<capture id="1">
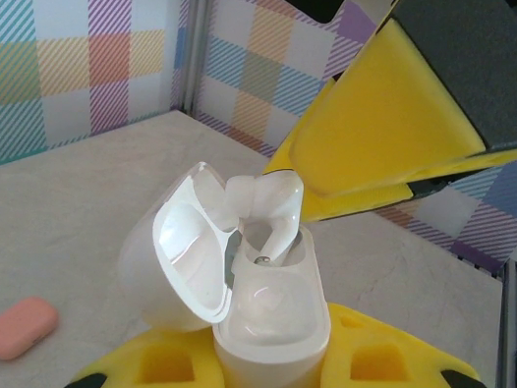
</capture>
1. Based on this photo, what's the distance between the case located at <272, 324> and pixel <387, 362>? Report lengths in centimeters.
~2.1 cm.
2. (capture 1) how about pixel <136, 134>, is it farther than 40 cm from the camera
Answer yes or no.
Yes.
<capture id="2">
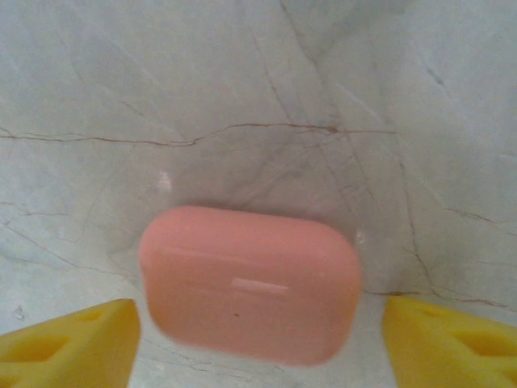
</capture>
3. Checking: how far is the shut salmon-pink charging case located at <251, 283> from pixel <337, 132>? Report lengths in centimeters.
~4.2 cm.
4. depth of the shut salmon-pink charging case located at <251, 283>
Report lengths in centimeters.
~7.8 cm.
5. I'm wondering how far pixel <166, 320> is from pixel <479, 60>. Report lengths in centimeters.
~9.7 cm.
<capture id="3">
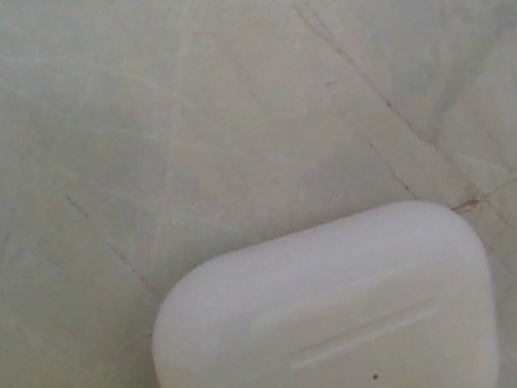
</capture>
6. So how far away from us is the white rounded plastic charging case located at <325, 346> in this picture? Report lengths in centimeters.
~8.3 cm.
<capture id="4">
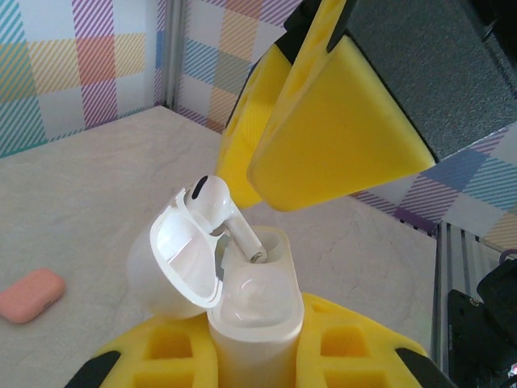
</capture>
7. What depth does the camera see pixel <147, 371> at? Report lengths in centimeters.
~5.8 cm.
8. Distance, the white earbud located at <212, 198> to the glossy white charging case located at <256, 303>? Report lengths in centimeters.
~2.9 cm.
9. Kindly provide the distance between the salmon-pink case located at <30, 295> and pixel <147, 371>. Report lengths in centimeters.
~35.9 cm.
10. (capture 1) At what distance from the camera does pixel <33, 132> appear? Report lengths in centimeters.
~61.8 cm.
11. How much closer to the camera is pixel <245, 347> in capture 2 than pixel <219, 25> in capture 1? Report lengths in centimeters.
71.5 cm.
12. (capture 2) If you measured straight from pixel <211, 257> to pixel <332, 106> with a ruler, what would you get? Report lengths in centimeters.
~4.6 cm.
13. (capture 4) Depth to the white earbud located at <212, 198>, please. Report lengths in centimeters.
~8.4 cm.
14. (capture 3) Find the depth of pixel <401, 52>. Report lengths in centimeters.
~10.9 cm.
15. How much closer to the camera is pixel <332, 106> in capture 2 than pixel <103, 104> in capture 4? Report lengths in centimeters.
61.5 cm.
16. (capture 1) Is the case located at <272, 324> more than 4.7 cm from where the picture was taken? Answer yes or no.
Yes.
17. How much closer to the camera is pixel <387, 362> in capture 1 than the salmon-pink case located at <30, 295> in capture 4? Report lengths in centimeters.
26.7 cm.
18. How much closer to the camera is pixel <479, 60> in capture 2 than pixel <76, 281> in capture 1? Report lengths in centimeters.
37.6 cm.
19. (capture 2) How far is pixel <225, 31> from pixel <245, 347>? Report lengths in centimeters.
~8.0 cm.
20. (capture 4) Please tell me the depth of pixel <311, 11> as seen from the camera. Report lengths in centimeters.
~12.6 cm.
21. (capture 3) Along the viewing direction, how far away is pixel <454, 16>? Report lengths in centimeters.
~11.3 cm.
